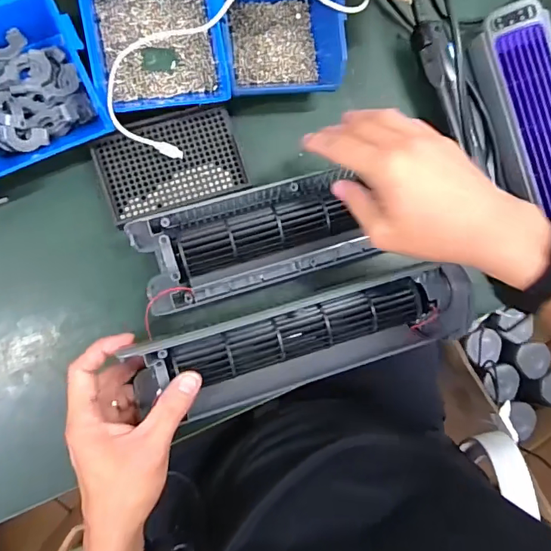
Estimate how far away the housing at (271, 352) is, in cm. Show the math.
Edges: (134, 393), (471, 294)
Physical size ≈ 32.6 cm
Size in the image = √((471 - 134)² + (393 - 294)²) = 351 px
Focal length ≈ 450 px
Distance = focal length · physical size / size in the image = 450 · 32.6 / 351 = 41.8 cm
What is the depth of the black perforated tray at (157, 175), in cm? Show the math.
Edges: (101, 185), (236, 141)
Physical size ≈ 13.6 cm
Size in the image = √((236 - 101)² + (185 - 141)²) = 142 px
Distance = focal length · physical size / size in the image = 450 · 13.6 / 142 = 43.1 cm
